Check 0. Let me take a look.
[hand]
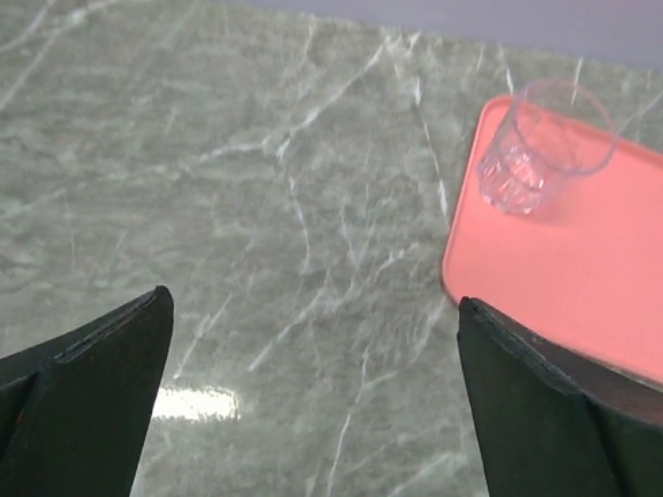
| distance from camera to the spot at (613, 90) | 54.3 centimetres. |
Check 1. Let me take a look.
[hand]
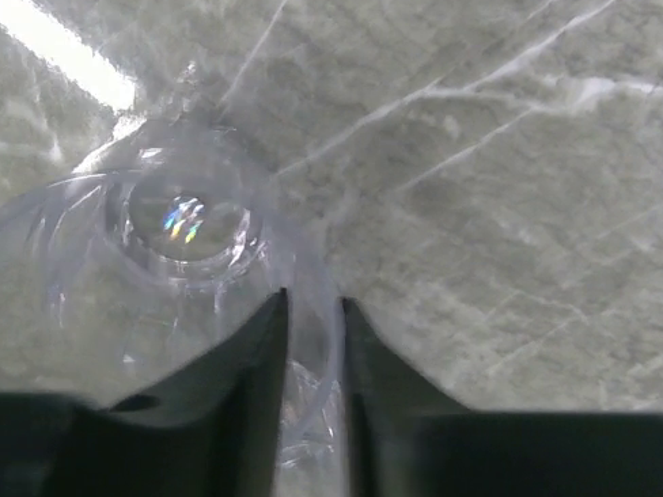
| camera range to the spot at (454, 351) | 24.3 centimetres. |
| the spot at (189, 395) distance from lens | 7.9 centimetres. |
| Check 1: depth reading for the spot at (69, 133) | 17.7 centimetres. |
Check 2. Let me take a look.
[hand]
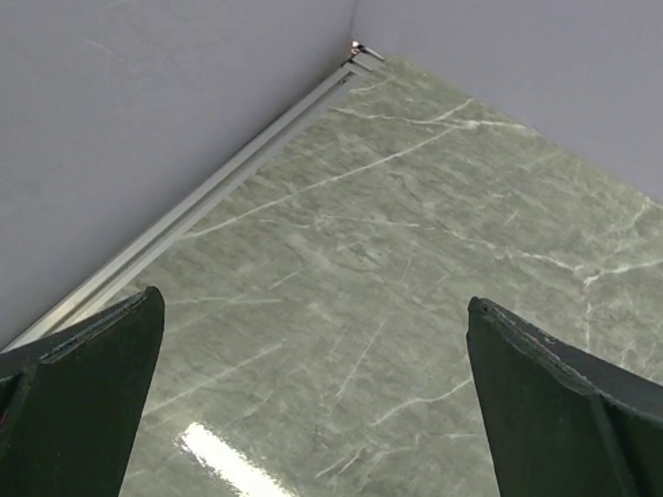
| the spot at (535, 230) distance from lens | 53.1 centimetres. |
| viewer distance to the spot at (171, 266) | 45.0 centimetres. |
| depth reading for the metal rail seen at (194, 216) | 49.2 centimetres. |
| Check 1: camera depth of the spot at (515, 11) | 18.2 centimetres. |
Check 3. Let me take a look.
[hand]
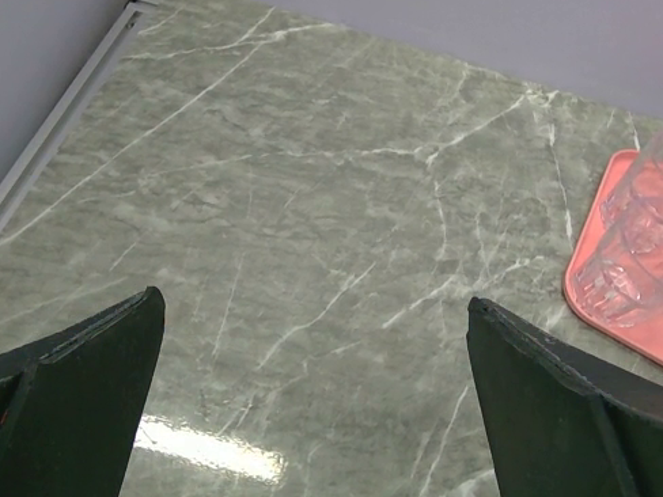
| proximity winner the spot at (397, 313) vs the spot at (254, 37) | The spot at (397, 313). |
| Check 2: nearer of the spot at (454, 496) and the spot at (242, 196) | The spot at (454, 496). |
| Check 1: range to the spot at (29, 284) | 19.7 centimetres. |
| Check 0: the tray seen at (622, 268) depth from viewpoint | 46.3 centimetres. |
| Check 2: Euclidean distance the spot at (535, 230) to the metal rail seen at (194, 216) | 33.4 centimetres. |
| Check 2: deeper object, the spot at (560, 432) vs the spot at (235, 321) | The spot at (235, 321). |
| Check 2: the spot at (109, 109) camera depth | 38.3 centimetres. |
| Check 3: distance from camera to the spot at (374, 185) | 48.9 centimetres. |
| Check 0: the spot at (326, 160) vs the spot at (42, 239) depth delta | 6.5 centimetres. |
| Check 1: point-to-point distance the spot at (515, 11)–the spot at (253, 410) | 16.2 centimetres. |
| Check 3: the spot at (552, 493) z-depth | 9.1 centimetres. |
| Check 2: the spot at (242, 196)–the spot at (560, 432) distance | 43.9 centimetres. |
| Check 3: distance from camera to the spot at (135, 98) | 49.9 centimetres. |
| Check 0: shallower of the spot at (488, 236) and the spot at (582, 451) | The spot at (582, 451). |
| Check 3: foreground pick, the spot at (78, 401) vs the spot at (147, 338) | The spot at (78, 401). |
